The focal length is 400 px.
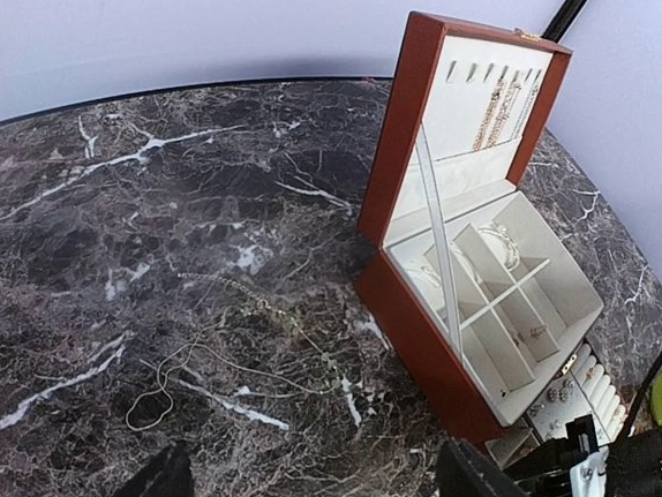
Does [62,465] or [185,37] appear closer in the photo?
[62,465]

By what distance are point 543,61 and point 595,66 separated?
530mm

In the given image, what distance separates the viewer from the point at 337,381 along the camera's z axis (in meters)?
0.29

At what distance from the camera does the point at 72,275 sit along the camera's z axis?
10.43 inches

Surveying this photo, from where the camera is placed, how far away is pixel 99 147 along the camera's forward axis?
0.34 meters

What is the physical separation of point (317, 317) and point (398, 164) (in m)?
0.14

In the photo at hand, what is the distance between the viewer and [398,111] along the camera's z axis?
24.0 cm

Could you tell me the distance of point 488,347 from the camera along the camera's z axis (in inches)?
13.61

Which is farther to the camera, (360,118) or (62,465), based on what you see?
(360,118)

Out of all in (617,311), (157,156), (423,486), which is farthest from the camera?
(617,311)

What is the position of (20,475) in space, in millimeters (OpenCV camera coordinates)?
(-204, 151, 174)

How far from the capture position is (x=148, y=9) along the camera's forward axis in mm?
339

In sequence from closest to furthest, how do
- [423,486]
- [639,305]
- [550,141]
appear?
1. [423,486]
2. [639,305]
3. [550,141]

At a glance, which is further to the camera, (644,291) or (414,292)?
(644,291)

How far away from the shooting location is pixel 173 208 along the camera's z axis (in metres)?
0.33

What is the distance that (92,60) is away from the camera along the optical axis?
13.78 inches

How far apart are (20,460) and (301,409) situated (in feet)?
0.68

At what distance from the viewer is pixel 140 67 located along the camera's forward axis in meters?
0.39

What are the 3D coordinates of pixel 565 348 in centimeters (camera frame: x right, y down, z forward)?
(22.9, 9.5, 33.1)

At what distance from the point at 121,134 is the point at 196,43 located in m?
0.15

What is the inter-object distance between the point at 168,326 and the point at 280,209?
6.03 inches

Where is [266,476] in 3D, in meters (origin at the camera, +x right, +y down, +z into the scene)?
(-0.042, 0.156, 0.237)

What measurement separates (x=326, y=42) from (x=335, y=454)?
0.50 metres
